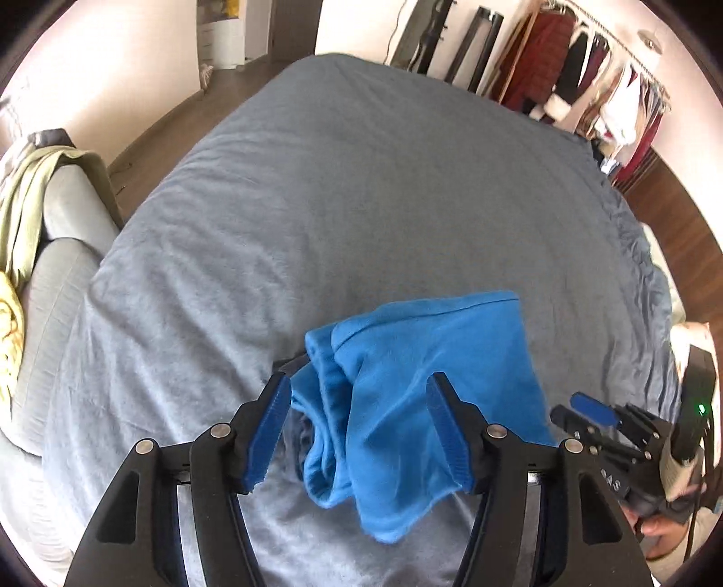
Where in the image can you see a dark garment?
(298,433)

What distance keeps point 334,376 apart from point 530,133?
1277 mm

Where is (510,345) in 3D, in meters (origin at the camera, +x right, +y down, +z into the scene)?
(0.147, 0.037, 0.235)

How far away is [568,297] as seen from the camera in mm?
455

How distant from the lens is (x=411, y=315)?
0.600ft

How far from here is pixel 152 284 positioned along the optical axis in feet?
1.008

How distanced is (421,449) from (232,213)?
1.337ft

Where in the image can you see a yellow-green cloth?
(22, 216)

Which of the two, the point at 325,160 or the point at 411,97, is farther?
the point at 411,97

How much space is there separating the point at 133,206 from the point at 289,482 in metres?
1.500

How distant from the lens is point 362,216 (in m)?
0.430

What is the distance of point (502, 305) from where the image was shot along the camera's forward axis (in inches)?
9.17

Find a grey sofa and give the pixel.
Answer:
(49, 280)

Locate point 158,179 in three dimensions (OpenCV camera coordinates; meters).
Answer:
(-1.081, -0.695, 1.106)

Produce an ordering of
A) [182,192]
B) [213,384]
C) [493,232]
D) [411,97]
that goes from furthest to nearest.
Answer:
[411,97], [493,232], [182,192], [213,384]

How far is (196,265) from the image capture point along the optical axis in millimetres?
335

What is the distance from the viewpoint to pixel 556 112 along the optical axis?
81.9 cm

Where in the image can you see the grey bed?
(361, 203)

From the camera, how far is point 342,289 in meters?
0.366

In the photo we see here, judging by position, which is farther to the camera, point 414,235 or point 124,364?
point 414,235

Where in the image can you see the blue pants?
[406, 397]

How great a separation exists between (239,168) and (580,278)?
0.771 m
